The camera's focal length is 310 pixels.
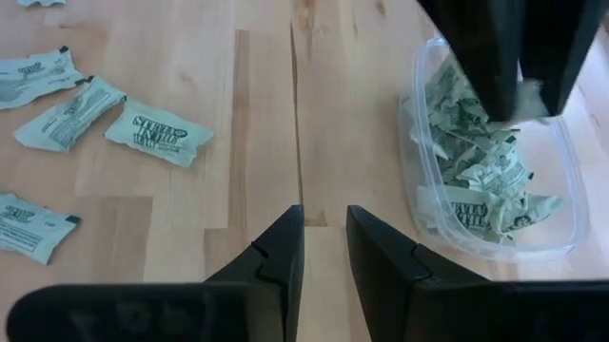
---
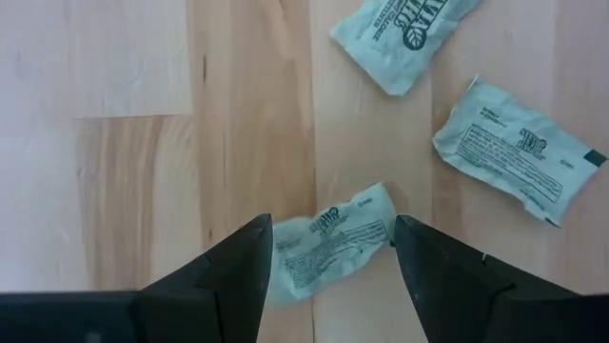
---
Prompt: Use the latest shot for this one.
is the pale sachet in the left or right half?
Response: Right

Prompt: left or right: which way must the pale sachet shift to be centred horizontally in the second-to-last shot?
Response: Right

